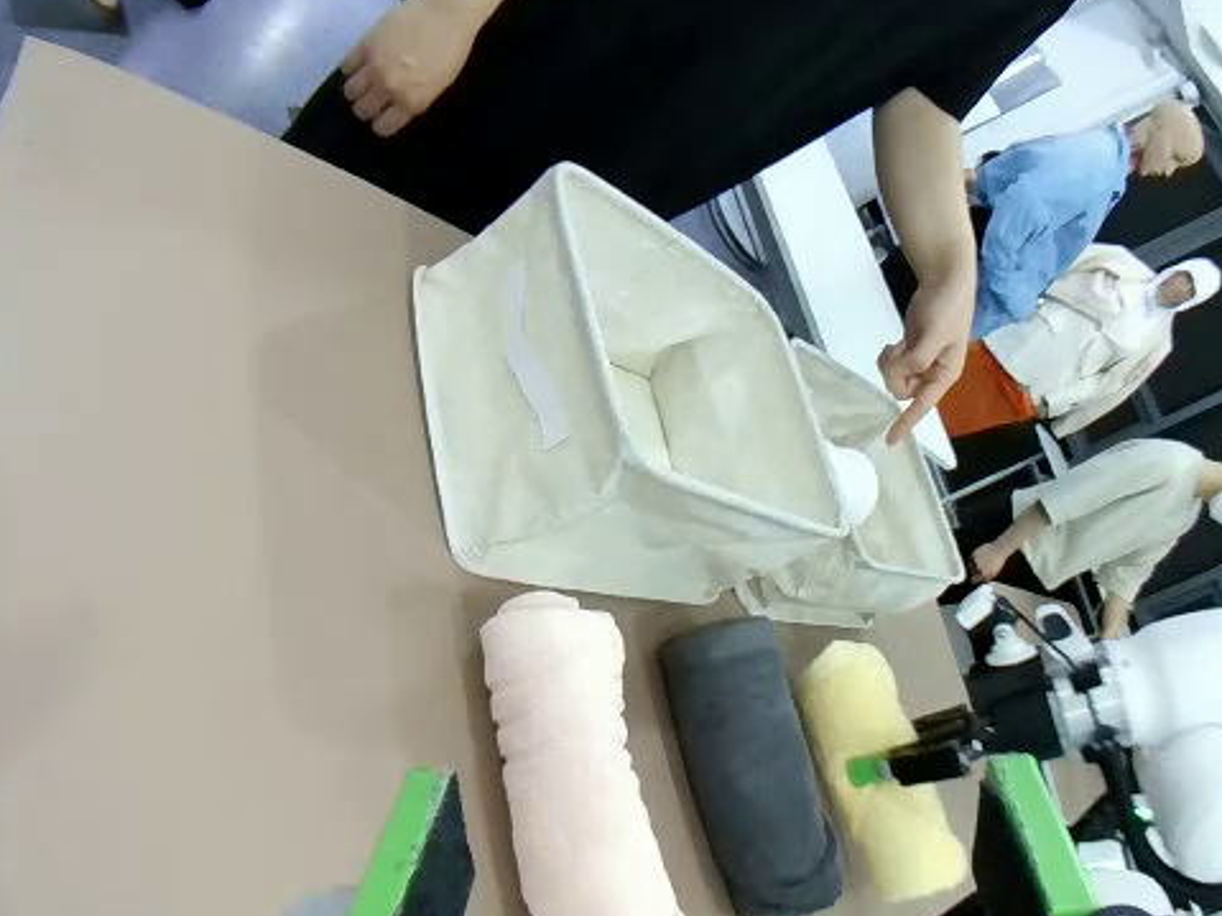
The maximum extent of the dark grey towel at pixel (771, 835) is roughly 0.196 m.
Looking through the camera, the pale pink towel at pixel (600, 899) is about 0.414 m away.
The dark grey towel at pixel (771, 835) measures 0.080 m across.
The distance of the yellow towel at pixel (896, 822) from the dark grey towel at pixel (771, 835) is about 0.178 m.
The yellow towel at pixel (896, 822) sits 0.701 m from the camera.
